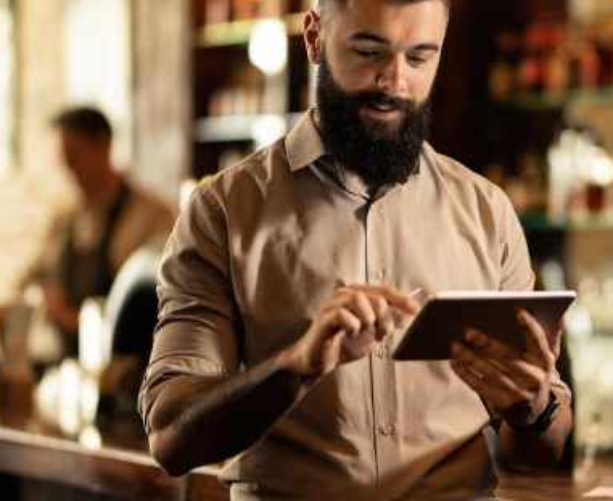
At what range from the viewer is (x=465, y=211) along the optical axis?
212 centimetres

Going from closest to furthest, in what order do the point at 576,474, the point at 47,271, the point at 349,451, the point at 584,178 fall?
the point at 349,451, the point at 576,474, the point at 584,178, the point at 47,271

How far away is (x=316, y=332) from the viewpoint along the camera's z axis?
175 cm

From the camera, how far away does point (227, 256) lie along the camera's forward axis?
2.02m

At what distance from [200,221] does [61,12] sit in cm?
634

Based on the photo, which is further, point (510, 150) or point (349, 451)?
point (510, 150)

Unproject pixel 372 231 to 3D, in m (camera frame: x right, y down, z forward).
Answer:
(0.10, -0.03, 2.06)

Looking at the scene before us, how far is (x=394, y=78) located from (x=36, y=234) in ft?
21.3

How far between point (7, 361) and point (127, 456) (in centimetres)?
129

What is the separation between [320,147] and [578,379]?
11.4 feet

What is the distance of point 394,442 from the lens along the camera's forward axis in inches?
77.4

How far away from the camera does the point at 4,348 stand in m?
4.31

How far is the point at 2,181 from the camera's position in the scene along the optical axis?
334 inches

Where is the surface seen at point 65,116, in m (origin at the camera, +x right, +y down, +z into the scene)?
(-0.96, -0.53, 5.62)

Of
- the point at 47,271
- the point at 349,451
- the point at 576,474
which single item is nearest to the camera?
the point at 349,451

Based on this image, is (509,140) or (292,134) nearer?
(292,134)

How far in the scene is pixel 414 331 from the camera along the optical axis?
1803 mm

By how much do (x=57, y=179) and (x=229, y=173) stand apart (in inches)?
243

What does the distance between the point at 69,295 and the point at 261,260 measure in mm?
4642

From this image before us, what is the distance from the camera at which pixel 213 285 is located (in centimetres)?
201

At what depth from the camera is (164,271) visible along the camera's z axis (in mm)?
2046

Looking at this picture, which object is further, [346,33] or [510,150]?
[510,150]

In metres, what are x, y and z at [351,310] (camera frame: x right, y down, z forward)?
(0.06, 0.07, 1.75)
